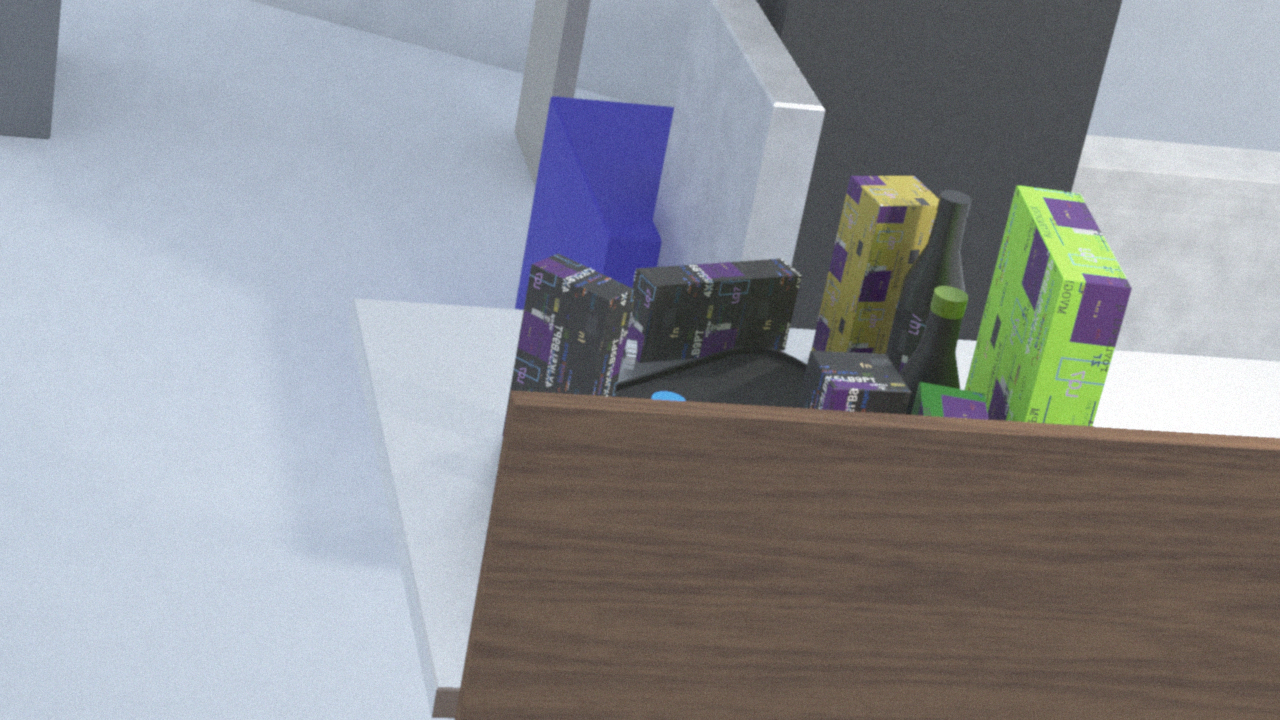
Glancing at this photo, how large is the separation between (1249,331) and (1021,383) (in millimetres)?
2341

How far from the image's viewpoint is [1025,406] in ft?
7.675

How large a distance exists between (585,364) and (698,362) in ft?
0.946

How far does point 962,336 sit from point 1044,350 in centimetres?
187.3

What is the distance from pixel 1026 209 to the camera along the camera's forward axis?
2406 millimetres

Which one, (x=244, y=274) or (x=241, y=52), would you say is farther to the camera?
(x=241, y=52)

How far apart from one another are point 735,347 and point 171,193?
7.713ft

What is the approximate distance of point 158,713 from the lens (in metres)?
3.451

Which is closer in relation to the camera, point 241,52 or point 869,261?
point 869,261

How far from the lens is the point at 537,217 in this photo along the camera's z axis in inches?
178.05

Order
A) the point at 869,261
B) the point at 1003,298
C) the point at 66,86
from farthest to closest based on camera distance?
the point at 66,86, the point at 869,261, the point at 1003,298

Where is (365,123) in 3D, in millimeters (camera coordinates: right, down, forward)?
(-535, -461, 5277)

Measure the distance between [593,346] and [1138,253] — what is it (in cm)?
227.0

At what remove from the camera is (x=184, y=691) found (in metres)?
3.503

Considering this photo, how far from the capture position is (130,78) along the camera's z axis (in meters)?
5.274

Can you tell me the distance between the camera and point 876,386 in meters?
2.274

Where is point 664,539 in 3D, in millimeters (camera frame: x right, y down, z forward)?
(17, 126, 1904)

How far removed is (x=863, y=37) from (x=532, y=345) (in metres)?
1.597

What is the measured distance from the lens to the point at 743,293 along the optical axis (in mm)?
2675

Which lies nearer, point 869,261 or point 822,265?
point 869,261

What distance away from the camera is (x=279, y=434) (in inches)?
162.93

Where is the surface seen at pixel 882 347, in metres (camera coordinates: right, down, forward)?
(0.240, -0.012, 2.678)

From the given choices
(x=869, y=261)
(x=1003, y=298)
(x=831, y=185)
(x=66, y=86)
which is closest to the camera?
(x=1003, y=298)
